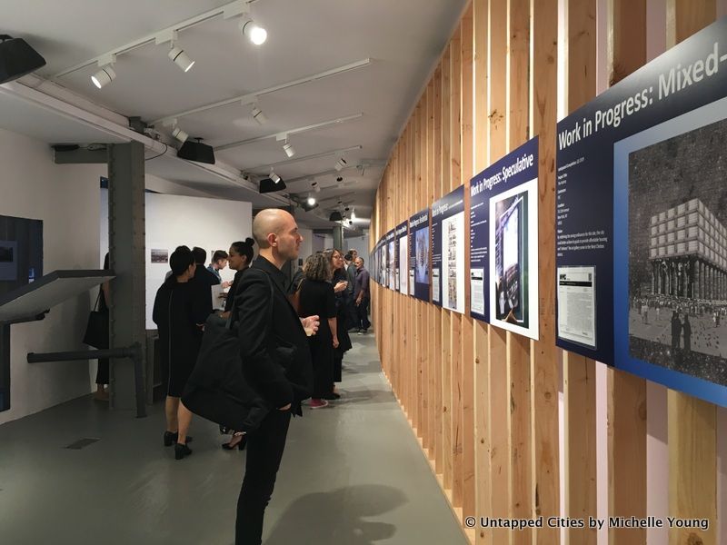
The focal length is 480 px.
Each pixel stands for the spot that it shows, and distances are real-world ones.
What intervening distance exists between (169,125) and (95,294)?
2.52m

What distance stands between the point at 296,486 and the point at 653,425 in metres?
2.72

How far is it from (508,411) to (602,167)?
4.28ft

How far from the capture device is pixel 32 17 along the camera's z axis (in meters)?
3.22

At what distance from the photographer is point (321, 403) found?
18.5 feet

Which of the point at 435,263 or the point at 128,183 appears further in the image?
the point at 128,183

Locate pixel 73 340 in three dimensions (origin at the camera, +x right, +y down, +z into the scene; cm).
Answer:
(-361, 84, 597)

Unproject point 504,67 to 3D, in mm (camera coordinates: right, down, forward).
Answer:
(674, -977, 2291)

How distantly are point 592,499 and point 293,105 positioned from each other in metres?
4.48

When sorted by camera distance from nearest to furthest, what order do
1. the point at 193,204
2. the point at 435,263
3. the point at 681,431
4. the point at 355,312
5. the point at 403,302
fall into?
1. the point at 681,431
2. the point at 435,263
3. the point at 403,302
4. the point at 193,204
5. the point at 355,312

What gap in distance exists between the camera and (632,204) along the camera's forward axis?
1.16 meters

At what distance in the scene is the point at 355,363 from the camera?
8.16 metres

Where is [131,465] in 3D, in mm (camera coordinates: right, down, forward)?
(-1867, 1553, 3863)

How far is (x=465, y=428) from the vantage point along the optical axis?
2879 millimetres

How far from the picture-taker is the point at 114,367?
219 inches

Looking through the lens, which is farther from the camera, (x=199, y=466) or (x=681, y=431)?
(x=199, y=466)

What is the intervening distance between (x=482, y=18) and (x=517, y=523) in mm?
2468

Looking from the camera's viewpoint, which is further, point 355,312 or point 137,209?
point 355,312

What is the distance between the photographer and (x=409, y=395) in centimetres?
498

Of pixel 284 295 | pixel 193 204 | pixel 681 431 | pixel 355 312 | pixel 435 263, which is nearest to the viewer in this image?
pixel 681 431

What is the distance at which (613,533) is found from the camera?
1309mm

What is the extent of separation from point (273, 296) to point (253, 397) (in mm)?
484

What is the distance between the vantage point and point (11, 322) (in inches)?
166
